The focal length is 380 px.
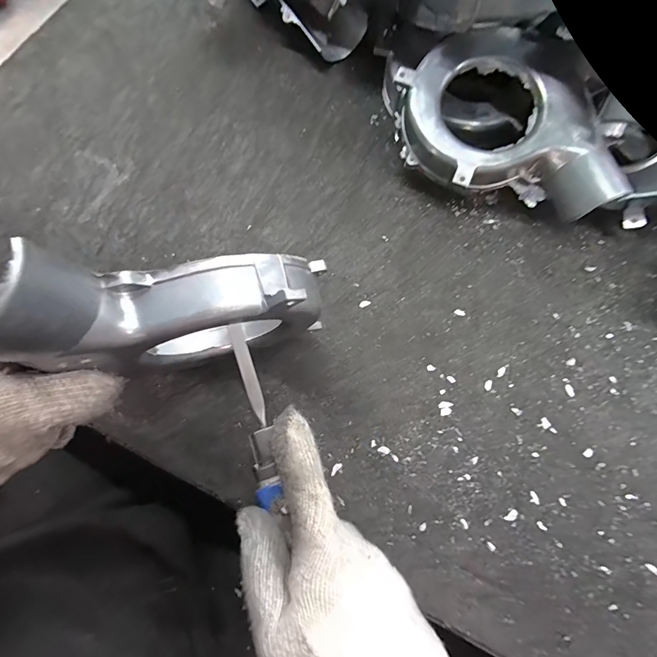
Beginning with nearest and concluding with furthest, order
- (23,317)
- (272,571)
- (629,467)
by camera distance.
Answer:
1. (23,317)
2. (272,571)
3. (629,467)

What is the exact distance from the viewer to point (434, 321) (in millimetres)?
322

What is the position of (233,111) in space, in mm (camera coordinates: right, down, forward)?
(-97, -223, 390)

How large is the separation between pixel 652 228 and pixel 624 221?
0.139 feet

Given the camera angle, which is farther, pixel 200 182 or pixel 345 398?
pixel 200 182

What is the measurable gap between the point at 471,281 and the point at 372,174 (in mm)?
141

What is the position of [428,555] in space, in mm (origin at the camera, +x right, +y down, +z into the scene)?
(71, 160, 268)

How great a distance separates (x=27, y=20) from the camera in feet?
1.371

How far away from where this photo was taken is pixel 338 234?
0.347 meters

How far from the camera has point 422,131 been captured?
0.327 meters

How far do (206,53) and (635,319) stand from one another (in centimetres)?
49.9

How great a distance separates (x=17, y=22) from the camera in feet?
1.370

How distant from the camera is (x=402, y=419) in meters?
0.297

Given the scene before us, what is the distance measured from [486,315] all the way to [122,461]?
1.259ft

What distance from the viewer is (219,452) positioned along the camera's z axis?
28.8 centimetres

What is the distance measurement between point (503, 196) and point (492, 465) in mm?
246

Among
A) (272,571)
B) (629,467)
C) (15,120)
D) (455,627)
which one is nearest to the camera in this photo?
(272,571)

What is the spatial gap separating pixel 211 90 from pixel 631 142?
0.411 metres

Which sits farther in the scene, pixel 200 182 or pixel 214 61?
pixel 214 61

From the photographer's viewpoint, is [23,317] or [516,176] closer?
[23,317]

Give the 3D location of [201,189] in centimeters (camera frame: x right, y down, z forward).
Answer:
(-11.9, -13.1, 35.7)

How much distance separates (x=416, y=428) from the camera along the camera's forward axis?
0.966 feet

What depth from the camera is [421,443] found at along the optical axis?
0.955 ft
